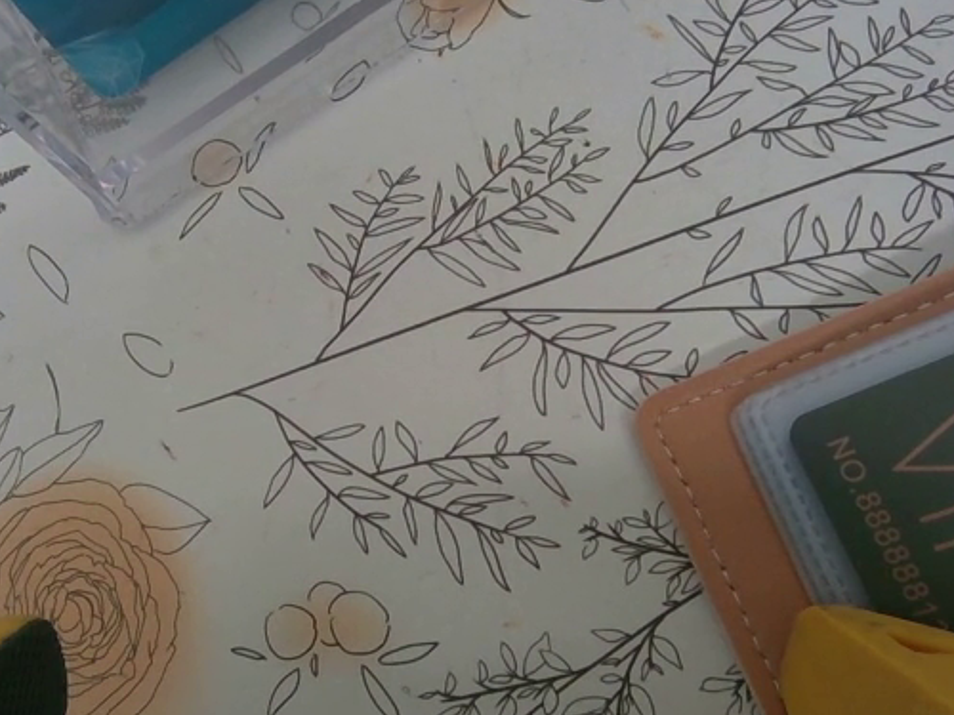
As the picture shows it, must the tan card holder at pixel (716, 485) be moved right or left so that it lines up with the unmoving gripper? left
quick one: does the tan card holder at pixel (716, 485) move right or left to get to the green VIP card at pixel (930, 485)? right
